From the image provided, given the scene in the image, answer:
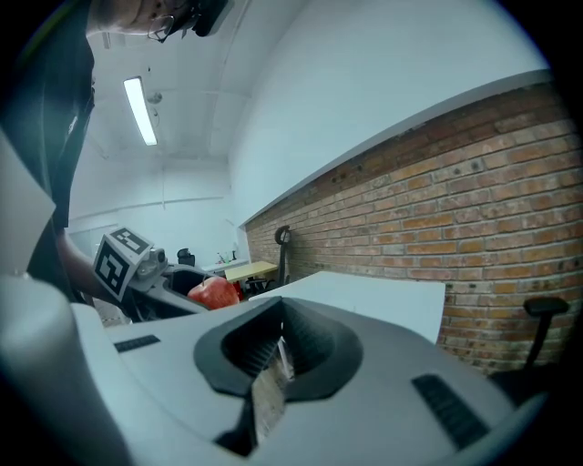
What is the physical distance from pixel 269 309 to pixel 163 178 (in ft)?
11.257

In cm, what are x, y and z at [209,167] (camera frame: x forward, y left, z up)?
(257.9, 168.4, 139.6)

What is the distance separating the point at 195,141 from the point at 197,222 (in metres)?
1.667

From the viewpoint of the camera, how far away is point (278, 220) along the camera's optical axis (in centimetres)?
149.2

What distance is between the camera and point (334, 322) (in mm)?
69

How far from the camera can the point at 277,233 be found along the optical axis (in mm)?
1062

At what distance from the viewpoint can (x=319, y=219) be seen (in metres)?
0.986

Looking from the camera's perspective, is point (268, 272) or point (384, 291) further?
point (268, 272)

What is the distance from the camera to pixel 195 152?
8.056ft

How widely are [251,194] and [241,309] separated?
5.813ft

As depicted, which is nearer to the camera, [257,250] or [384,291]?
[384,291]

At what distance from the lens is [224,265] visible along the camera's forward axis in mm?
2153

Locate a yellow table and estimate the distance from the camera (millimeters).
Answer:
[247, 270], 1613 millimeters

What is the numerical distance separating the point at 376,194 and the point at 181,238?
2.874m

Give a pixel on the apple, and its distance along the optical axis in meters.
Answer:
(213, 291), 0.185 meters

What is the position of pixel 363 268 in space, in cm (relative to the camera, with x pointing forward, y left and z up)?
(73.2, -43.4, -20.6)

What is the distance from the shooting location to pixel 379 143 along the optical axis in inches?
21.49

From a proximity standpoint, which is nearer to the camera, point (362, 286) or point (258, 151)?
point (362, 286)

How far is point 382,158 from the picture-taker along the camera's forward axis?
0.556 metres
